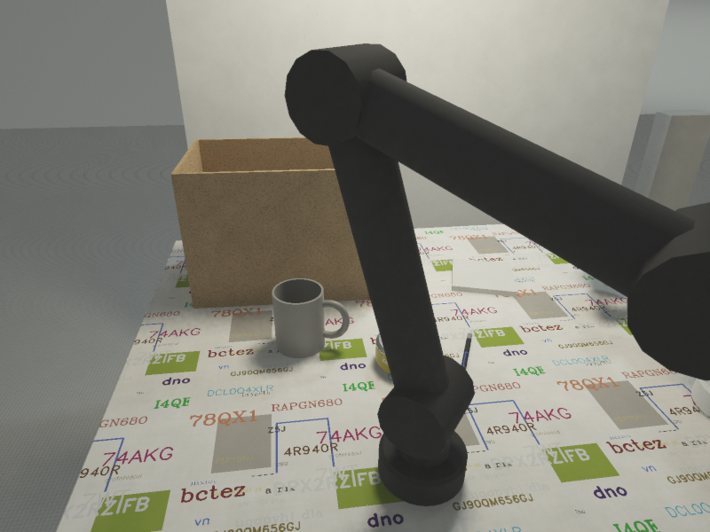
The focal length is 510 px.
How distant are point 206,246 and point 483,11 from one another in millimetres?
921

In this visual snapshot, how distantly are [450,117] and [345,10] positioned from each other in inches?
39.18

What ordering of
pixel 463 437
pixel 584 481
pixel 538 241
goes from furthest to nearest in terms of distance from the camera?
1. pixel 463 437
2. pixel 584 481
3. pixel 538 241

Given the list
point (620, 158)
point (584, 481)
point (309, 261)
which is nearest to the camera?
point (584, 481)

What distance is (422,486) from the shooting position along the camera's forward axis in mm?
476

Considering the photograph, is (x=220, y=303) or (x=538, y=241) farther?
(x=220, y=303)

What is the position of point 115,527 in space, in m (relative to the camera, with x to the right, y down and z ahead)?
(-0.222, 0.243, 0.471)

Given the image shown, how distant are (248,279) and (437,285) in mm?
319

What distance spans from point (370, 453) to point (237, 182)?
407 mm

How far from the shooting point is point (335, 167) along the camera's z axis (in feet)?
1.337

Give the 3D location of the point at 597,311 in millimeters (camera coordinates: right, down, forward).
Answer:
(385, 72, 803)

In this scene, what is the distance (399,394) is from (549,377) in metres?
0.300

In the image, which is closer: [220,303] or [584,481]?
[584,481]

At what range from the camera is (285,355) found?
0.698m

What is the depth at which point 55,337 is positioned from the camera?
6.145 feet

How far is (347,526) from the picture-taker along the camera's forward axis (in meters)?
0.473

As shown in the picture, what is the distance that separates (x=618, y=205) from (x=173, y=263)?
82.2 centimetres

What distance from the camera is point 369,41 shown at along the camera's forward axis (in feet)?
4.008

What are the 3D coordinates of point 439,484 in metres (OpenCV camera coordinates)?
(0.080, 0.206, 0.477)

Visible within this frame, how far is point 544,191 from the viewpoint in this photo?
28.8 cm

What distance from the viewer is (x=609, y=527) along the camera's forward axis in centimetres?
47.4

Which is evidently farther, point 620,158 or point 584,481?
point 620,158

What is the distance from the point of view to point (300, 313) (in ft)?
2.167
